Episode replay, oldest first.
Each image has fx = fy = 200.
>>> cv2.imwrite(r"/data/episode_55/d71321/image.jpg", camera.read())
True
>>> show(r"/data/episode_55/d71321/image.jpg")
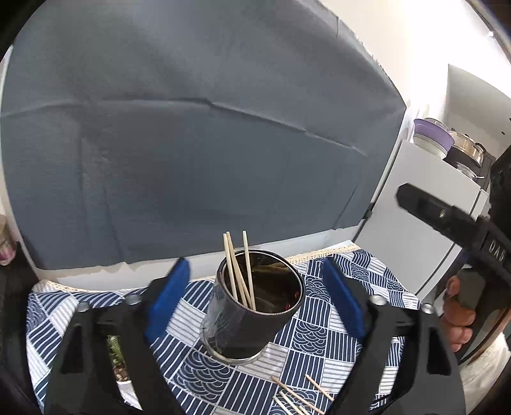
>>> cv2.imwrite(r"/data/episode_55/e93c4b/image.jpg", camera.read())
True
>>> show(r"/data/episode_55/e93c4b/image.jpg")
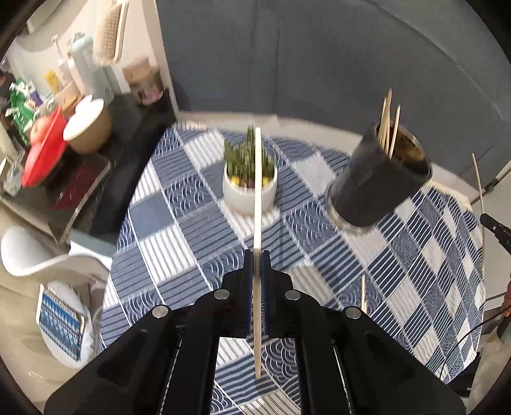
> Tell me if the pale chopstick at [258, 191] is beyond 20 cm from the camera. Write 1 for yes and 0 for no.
0
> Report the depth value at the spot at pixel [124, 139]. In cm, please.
Around 28.4 cm.
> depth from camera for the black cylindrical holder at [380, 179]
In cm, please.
Around 20.0 cm.
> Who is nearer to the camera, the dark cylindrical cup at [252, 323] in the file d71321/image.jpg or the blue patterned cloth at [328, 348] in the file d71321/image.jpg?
The dark cylindrical cup.
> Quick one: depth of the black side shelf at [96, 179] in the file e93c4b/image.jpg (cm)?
Around 23.6 cm.
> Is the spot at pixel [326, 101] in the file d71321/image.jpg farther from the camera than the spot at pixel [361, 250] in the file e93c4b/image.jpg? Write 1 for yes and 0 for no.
1
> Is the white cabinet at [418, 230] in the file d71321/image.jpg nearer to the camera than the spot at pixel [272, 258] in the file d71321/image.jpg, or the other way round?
The spot at pixel [272, 258] in the file d71321/image.jpg.
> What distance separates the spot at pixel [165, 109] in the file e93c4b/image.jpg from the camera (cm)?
Around 37.3 cm.
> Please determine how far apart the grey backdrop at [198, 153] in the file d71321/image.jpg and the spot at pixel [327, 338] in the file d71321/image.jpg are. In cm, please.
Around 42.2 cm.
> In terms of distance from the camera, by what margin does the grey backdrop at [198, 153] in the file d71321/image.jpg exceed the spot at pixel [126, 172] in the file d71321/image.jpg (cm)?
Around 4.8 cm.
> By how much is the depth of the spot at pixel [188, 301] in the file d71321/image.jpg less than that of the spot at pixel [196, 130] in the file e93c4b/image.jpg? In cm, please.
6.8 cm.
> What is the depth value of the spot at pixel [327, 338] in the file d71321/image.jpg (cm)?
Around 31.4 cm.
